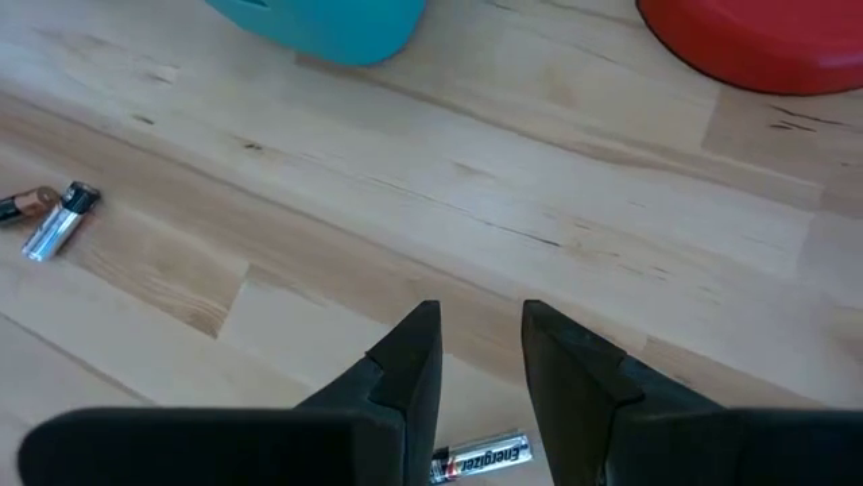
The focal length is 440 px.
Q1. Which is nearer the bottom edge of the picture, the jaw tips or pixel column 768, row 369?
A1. pixel column 768, row 369

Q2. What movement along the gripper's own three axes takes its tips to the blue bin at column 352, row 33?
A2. 4.8 centimeters left, then 7.7 centimeters up, then 12.2 centimeters forward

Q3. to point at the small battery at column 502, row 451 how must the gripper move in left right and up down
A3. 1.7 centimeters right, then 8.9 centimeters down

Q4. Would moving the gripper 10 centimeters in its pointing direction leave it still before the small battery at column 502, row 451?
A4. no

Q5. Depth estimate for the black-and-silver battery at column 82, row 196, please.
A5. 24.8 centimeters

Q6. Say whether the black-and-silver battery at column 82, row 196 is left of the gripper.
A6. yes

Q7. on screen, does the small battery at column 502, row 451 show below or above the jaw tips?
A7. below

